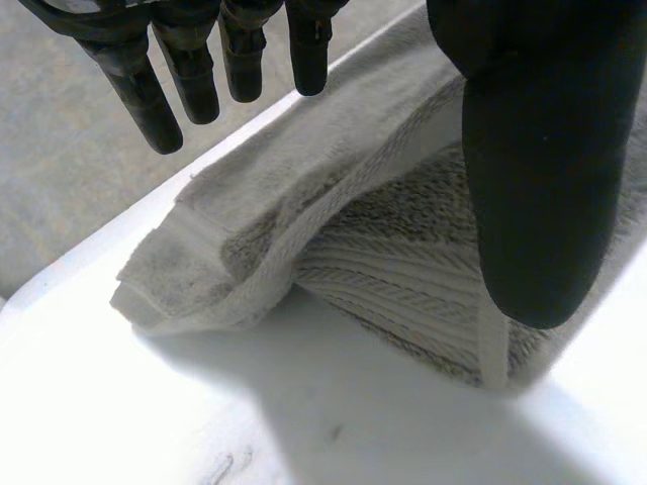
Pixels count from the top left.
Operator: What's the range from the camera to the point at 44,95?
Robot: 54.7 cm from the camera.
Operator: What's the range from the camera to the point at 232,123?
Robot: 66.6 cm from the camera.
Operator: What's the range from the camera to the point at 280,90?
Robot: 68.2 cm from the camera.
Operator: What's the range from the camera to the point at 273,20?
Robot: 64.0 cm from the camera.
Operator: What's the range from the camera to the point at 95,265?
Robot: 49.1 cm from the camera.
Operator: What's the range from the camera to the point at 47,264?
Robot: 61.3 cm from the camera.
